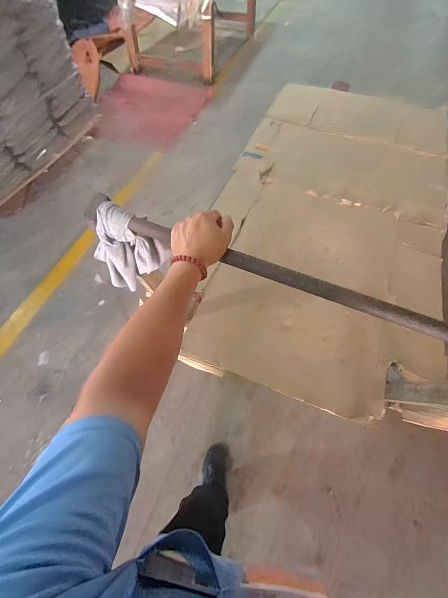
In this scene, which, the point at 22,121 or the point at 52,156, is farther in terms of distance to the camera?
the point at 52,156

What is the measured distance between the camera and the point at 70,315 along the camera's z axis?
1.546m

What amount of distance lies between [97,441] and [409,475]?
4.564 ft

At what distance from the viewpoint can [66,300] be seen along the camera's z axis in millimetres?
1570

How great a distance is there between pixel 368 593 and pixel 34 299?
6.540 feet

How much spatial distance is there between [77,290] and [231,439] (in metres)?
1.164

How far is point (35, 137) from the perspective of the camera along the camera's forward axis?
6.702 feet

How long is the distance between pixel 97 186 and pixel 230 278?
1.717 m

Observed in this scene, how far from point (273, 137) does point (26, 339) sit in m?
1.967

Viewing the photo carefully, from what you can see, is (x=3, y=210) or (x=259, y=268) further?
(x=3, y=210)

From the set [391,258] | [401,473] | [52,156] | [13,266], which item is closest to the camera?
[401,473]

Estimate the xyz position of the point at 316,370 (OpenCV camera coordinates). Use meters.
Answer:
(0.367, 0.286, 1.106)

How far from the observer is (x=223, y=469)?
108.5cm

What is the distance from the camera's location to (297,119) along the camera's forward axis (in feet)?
6.578

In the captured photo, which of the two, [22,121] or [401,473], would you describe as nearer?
[401,473]

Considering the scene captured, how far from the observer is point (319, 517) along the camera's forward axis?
3.544ft

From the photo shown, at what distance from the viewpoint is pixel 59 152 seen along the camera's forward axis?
222.4 cm

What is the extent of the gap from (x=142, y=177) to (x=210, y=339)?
4.662 ft

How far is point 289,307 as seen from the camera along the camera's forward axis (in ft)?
3.810

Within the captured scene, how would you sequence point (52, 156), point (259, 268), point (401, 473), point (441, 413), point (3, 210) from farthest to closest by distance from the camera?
1. point (52, 156)
2. point (3, 210)
3. point (401, 473)
4. point (441, 413)
5. point (259, 268)

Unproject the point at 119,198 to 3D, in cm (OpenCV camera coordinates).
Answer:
(-73.2, -70.0, 193.8)

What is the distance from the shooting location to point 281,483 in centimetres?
115.1

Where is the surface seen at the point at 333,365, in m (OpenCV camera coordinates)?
(0.433, 0.262, 1.097)
